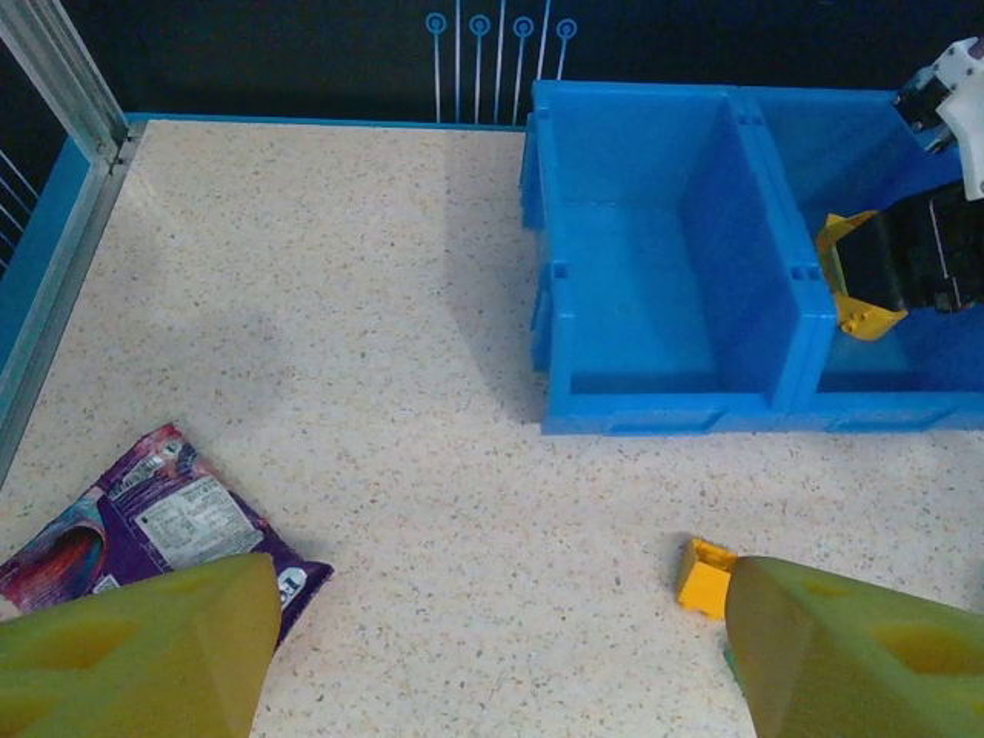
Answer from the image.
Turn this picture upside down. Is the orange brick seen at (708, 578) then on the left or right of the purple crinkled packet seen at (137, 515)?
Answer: Left.
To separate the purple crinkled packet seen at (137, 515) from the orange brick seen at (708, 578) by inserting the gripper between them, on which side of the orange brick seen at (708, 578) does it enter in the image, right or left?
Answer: Left.
